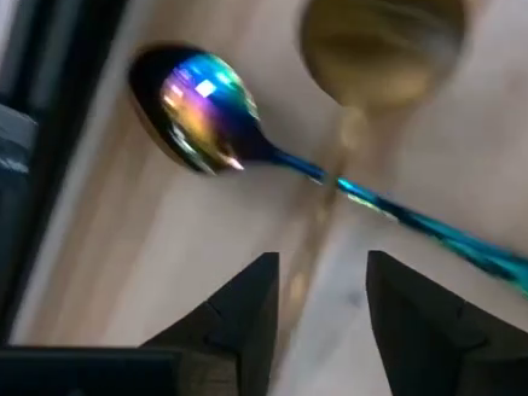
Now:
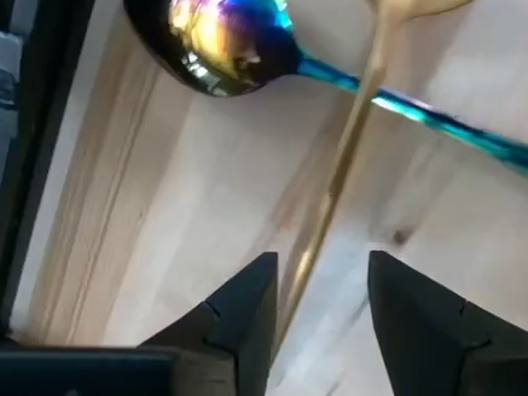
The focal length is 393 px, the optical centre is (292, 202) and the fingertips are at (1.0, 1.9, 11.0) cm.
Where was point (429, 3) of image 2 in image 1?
[382, 101]
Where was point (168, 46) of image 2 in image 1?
[162, 123]
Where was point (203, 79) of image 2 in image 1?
[190, 154]
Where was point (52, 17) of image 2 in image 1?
[64, 96]
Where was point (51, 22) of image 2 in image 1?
[62, 100]
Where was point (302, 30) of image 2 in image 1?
[272, 121]
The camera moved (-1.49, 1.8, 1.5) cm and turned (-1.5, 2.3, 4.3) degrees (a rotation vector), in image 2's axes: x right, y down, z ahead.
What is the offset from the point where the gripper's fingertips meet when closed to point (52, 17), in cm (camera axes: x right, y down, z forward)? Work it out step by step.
Match in image 1: (64, 96)
Lens distortion: small
With the camera's turn undone = (64, 96) rotated by (1.5, -2.3, -4.3) degrees = (33, 101)
Disparity in y = 101 - 17 = 84 px
Pixels from centre = 101 - 202 = -101 px
Depth = (focal length · move down - pixels from centre · move ahead) / disparity = (393 · 1.8 - (-101) · 1.5) / 84 = (707.4 - (-151.5)) / 84 = 858.9 / 84 = 10.2 cm
Right of the camera = (x - centre x) · depth / focal length = (52 - 292) · 10.2 / 393 = -6.2 cm
Down from the camera = (y - centre y) · depth / focal length = (17 - 202) · 10.2 / 393 = -4.8 cm
Offset = (right, down, depth) - fingertips = (-6.2, -4.8, 10.2) - (1.0, 1.9, 11.0) = (-7.2, -6.7, -0.8) cm
Between the fingers? no
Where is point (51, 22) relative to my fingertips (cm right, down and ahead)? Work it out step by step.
Match in image 1: (62, 100)
Lens distortion: small
With the camera's turn undone = (62, 100) rotated by (1.5, -2.3, -4.3) degrees = (31, 105)
Disparity in y = 105 - 22 = 83 px
Pixels from centre = 105 - 202 = -97 px
Depth = (focal length · move down - pixels from centre · move ahead) / disparity = (393 · 1.8 - (-97) · 1.5) / 83 = (707.4 - (-145.5)) / 83 = 852.9 / 83 = 10.3 cm
Right of the camera = (x - centre x) · depth / focal length = (51 - 292) · 10.3 / 393 = -6.3 cm
Down from the camera = (y - centre y) · depth / focal length = (22 - 202) · 10.3 / 393 = -4.7 cm
Offset = (right, down, depth) - fingertips = (-6.3, -4.7, 10.3) - (1.0, 1.9, 11.0) = (-7.3, -6.6, -0.7) cm
Between the fingers? no
